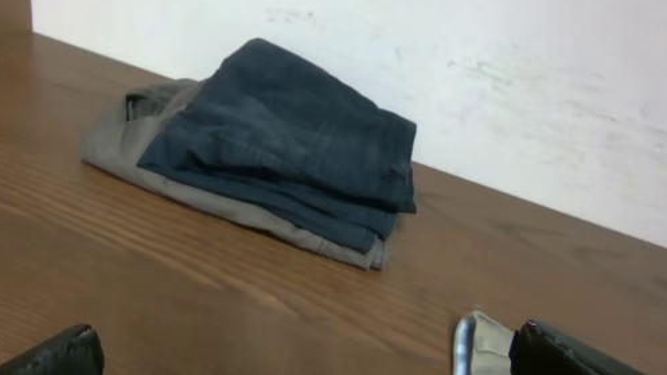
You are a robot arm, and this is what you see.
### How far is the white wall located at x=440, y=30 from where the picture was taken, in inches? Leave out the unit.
20.7

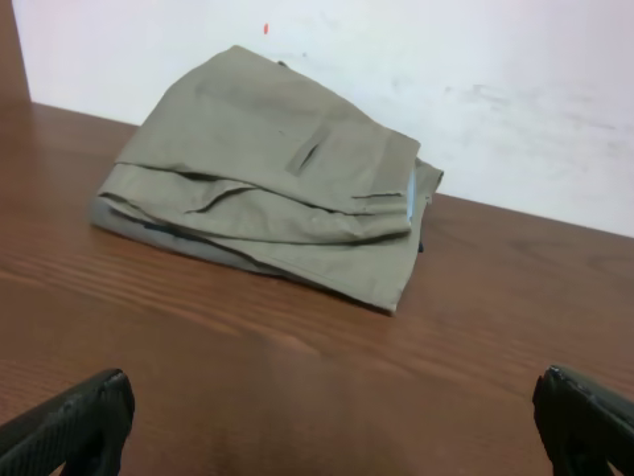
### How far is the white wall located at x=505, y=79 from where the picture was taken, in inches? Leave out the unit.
20.0

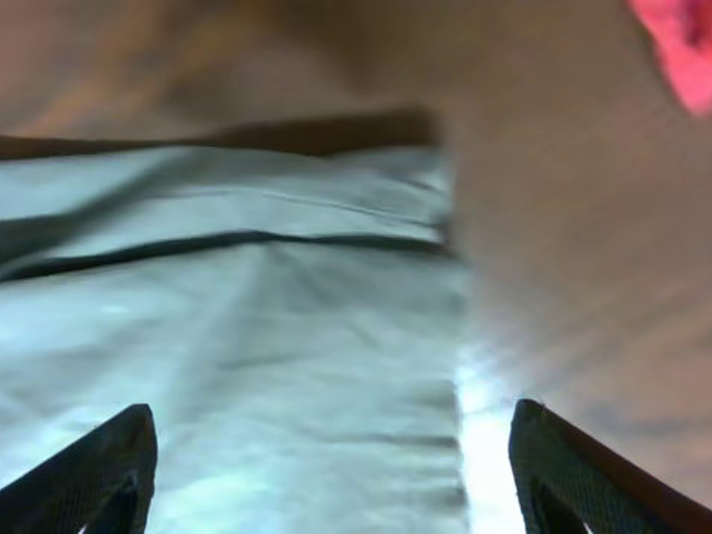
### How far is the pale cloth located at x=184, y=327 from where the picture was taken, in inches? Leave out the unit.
6.9

